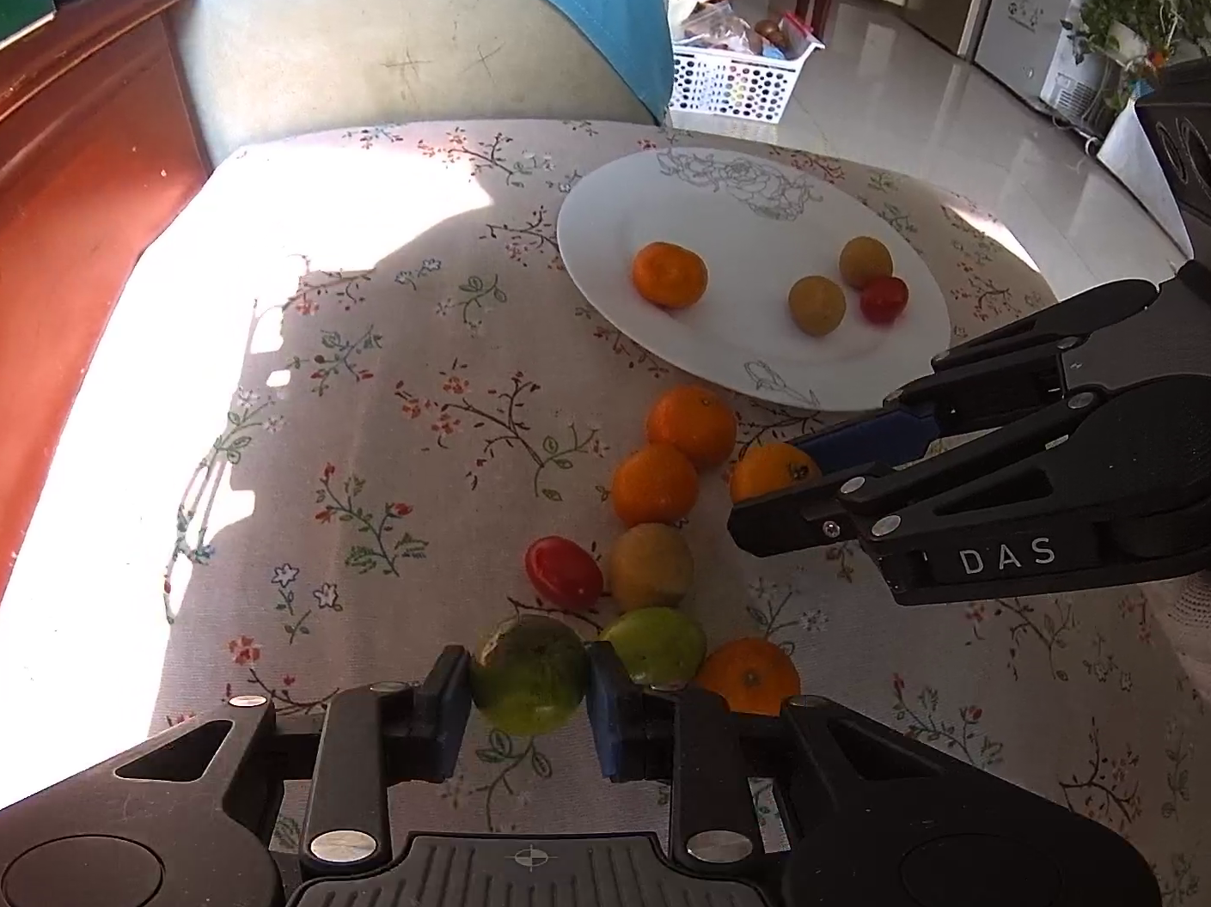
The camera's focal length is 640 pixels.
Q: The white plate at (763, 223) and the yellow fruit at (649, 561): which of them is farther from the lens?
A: The white plate.
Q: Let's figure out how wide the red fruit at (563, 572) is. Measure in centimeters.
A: 2.7 centimeters.
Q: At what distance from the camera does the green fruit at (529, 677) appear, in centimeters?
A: 13.3 centimeters.
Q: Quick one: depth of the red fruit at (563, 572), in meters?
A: 0.196 meters.
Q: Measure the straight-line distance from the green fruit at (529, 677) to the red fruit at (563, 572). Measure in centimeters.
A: 6.6 centimeters.
